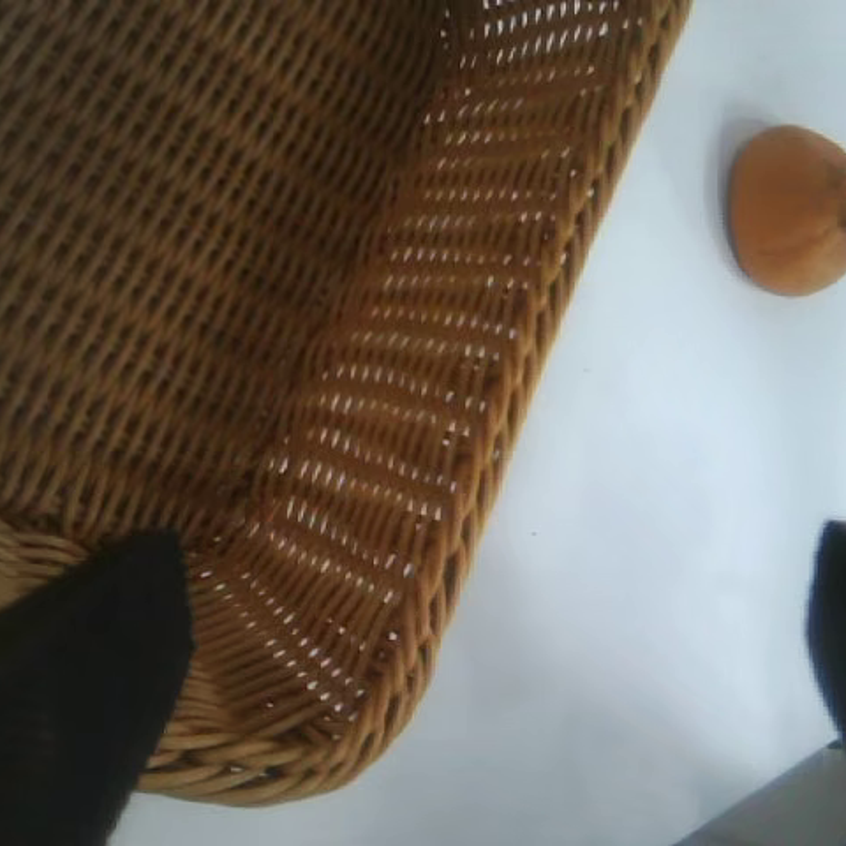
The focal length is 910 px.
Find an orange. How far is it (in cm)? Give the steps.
Pixel: (808, 210)
Endpoints: (765, 289), (839, 145)
Apparent size = sqrt((839 - 765)^2 + (289 - 145)^2) = 162 px
Physical size ≈ 7.7 cm
Depth = focal length * physical size / apparent size = 910 * 7.7 / 162 = 43.3 cm
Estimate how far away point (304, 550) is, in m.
0.266
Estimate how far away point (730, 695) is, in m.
0.476
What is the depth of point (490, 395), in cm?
24.8
